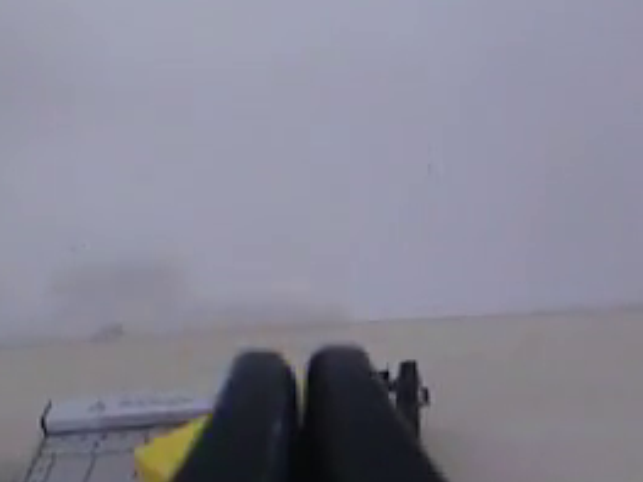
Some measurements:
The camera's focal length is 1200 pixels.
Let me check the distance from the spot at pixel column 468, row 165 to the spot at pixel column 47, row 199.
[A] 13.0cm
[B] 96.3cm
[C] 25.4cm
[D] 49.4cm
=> [C]
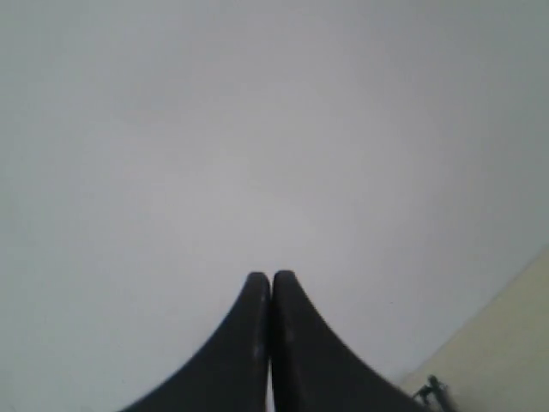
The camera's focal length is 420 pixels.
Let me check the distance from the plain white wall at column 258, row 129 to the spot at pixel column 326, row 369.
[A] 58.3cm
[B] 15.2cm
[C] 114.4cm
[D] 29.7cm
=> [A]
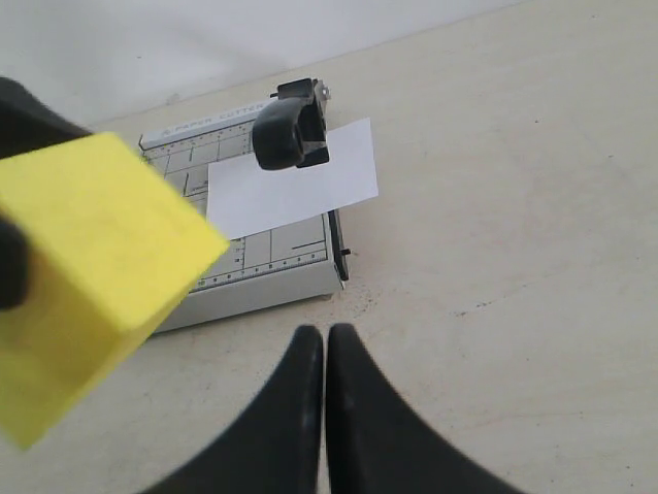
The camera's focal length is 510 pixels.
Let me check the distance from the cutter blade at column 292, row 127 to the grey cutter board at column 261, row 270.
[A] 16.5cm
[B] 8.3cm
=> [A]
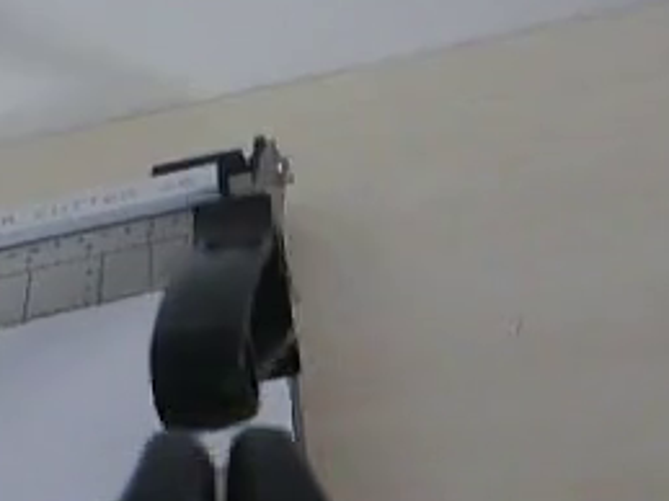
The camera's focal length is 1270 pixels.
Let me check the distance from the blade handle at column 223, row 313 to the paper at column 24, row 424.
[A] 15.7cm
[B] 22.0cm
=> [B]
